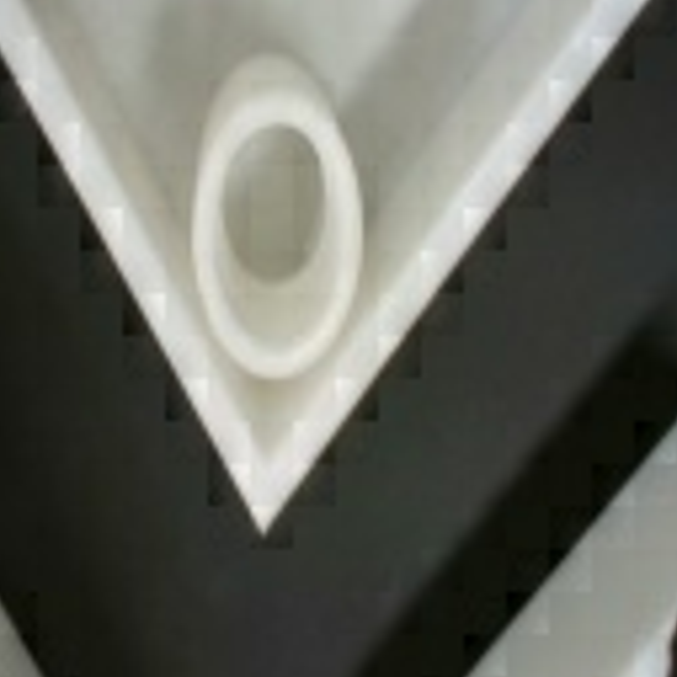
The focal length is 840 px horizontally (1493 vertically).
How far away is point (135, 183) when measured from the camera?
167mm

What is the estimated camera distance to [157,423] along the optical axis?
19.4 cm

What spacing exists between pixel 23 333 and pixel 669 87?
14.8 cm

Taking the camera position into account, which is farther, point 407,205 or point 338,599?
point 338,599

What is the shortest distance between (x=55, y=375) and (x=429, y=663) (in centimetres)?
10.0

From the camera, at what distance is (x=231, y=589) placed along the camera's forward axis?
205 millimetres

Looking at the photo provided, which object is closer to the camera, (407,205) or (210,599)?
(407,205)

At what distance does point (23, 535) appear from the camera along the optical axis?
19.5 centimetres

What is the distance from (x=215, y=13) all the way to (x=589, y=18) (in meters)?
0.075

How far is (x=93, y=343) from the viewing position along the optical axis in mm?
188

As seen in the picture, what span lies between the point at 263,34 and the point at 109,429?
6.3 centimetres

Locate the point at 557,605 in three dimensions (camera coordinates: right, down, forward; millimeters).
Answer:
(51, 35, 208)

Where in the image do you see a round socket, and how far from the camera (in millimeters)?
(279, 215), 188 millimeters

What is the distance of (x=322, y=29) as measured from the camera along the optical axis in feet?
0.593

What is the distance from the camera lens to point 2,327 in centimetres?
18.4

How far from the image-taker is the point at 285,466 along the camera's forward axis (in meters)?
0.167

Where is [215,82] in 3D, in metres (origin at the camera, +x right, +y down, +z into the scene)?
(-0.027, -0.031, 0.180)
